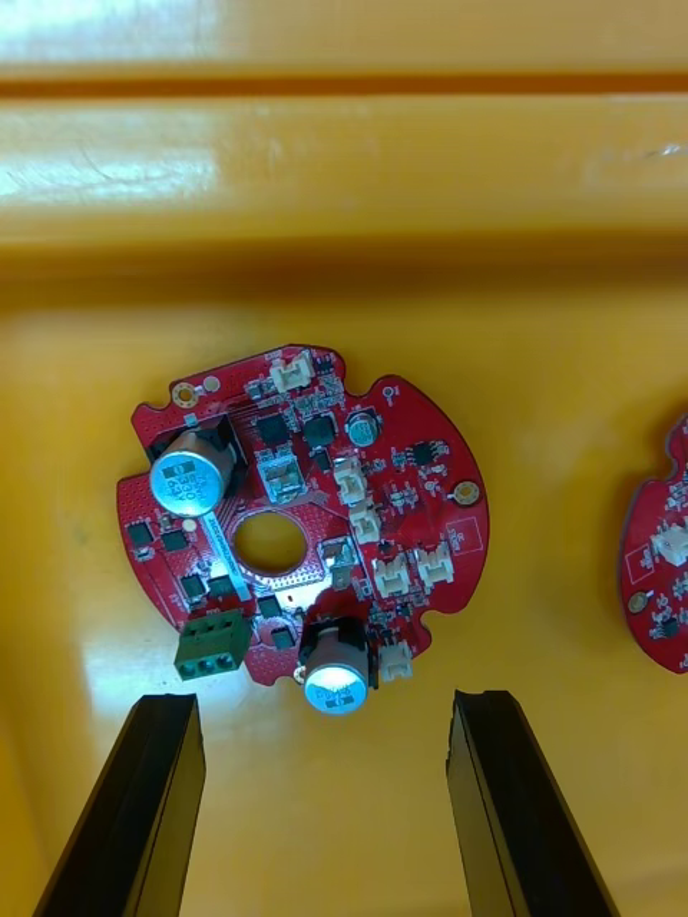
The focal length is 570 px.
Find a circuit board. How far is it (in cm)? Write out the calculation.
Pixel: (387, 507)
Edges: (125, 545), (480, 475)
Size in pixels = sqrt((480 - 125)^2 + (545 - 475)^2) = 362 px
True size: about 9.0 cm
Depth = focal length * true size / size in pixels = 570 * 9.0 / 362 = 14.2 cm
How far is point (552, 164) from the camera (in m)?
0.128
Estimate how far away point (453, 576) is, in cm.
14.4
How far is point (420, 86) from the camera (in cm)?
12.0
